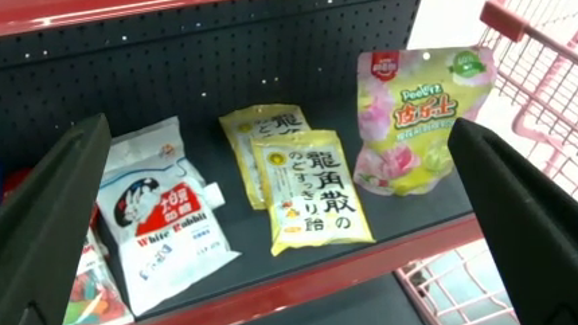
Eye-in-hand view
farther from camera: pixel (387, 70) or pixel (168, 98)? pixel (168, 98)
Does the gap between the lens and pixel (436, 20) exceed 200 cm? nope
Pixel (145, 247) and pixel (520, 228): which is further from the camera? pixel (145, 247)
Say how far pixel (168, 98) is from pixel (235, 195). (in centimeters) around 18.1 cm
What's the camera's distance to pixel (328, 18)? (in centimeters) around 66.5 cm
